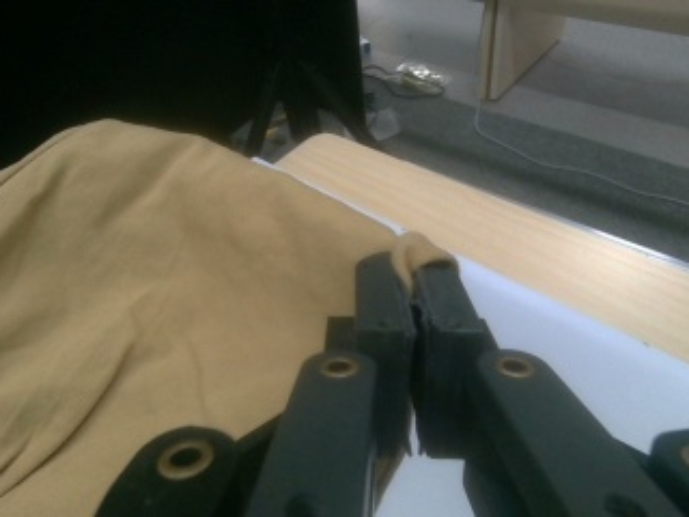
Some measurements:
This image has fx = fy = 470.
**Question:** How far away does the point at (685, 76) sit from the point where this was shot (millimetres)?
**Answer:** Approx. 1674 millimetres

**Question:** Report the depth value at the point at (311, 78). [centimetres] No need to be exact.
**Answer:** Approx. 145 centimetres

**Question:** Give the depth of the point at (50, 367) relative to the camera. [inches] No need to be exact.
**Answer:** Approx. 7 inches

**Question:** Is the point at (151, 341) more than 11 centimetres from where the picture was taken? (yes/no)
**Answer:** Yes

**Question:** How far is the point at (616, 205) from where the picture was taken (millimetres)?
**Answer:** Approx. 1305 millimetres

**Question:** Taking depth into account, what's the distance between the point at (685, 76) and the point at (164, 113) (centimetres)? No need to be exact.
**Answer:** Approx. 182 centimetres

